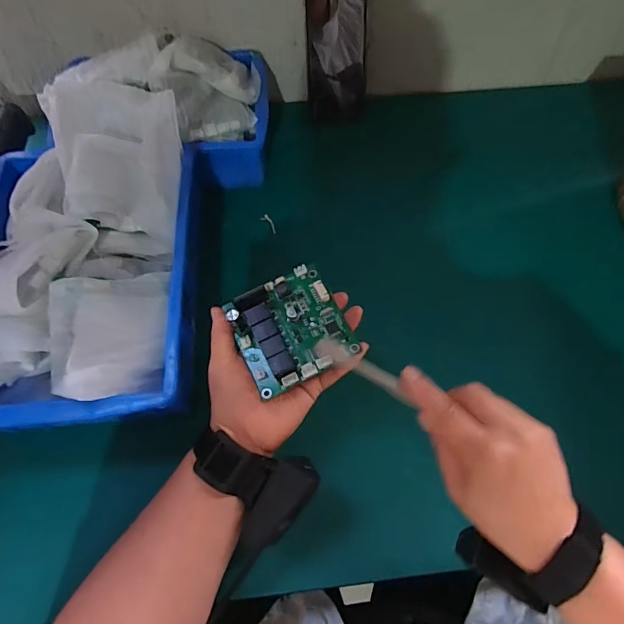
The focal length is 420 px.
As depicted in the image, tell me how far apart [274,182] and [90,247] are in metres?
0.24

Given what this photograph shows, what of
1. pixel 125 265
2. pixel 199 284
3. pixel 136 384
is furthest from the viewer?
pixel 199 284

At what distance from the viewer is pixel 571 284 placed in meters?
0.46

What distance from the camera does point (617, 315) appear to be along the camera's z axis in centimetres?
43.1

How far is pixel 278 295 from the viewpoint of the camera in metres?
0.37

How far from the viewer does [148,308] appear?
369 millimetres

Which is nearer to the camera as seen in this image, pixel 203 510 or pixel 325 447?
pixel 203 510

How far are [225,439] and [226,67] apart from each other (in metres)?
0.42

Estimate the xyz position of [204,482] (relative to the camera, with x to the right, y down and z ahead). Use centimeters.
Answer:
(-7.9, 12.7, 32.0)

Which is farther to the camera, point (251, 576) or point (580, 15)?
point (580, 15)

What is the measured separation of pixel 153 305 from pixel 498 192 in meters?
0.44

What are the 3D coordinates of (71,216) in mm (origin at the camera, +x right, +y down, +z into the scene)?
(-206, -82, 375)

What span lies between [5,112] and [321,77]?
36.9cm

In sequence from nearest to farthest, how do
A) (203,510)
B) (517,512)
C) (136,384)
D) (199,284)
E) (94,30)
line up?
(517,512), (203,510), (136,384), (199,284), (94,30)

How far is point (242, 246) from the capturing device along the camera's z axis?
0.50 metres

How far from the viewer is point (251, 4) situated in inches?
19.63

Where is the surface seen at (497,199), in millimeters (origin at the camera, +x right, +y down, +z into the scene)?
(243, -147, 536)

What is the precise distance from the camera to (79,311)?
342 millimetres

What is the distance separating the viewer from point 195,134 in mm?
471

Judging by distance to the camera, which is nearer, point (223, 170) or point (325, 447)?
point (325, 447)

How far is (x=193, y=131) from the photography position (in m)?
0.47

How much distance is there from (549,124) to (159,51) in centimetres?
51.5

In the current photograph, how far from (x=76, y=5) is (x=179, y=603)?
61.8cm
